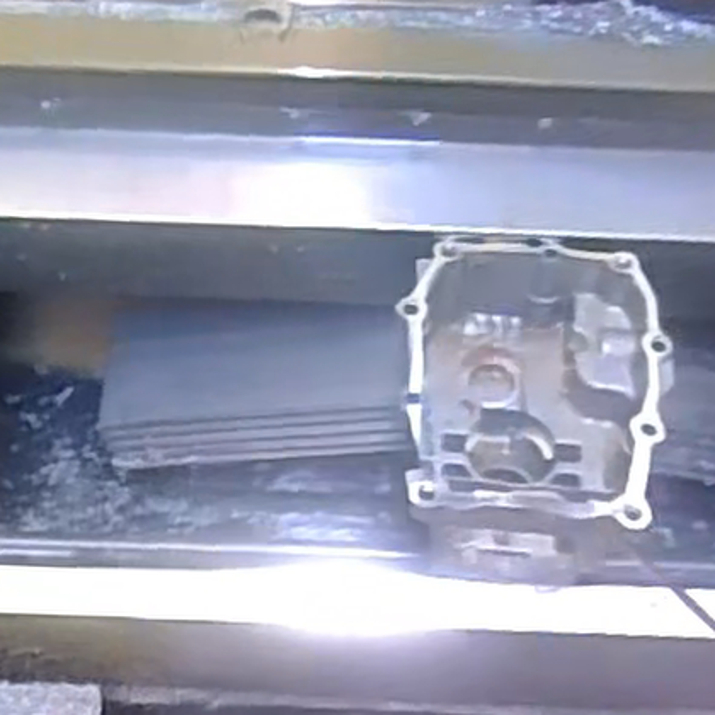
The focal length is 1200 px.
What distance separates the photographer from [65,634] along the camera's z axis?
40.82 inches

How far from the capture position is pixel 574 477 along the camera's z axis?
87.9cm

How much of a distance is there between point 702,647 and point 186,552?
0.477m

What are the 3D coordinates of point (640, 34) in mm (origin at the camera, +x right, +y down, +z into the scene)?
(204, -232, 868)

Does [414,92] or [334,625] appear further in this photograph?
[334,625]

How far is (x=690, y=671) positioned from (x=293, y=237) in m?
0.544

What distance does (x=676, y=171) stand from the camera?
0.915 m

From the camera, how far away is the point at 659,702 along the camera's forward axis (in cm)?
111.1

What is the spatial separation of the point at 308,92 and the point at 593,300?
26.6cm

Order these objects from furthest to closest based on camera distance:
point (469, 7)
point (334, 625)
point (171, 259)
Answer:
1. point (334, 625)
2. point (171, 259)
3. point (469, 7)

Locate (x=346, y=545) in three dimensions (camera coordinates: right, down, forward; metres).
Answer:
(-0.011, 0.178, 1.132)

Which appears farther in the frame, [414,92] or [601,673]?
[601,673]

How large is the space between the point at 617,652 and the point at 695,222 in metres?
0.421

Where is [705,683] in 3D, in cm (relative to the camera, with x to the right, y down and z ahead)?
(31.8, 29.8, 110.0)

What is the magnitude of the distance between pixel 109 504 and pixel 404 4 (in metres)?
0.562

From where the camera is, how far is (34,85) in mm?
909

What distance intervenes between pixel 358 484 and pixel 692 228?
1.267 feet

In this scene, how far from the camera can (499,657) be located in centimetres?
111.6

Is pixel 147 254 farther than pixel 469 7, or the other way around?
pixel 147 254

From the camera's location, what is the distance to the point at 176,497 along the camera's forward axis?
1138mm

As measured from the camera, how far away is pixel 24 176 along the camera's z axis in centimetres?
93.8

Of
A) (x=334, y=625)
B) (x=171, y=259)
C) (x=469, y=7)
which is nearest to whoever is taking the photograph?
(x=469, y=7)

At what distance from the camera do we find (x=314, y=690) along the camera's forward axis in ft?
3.578
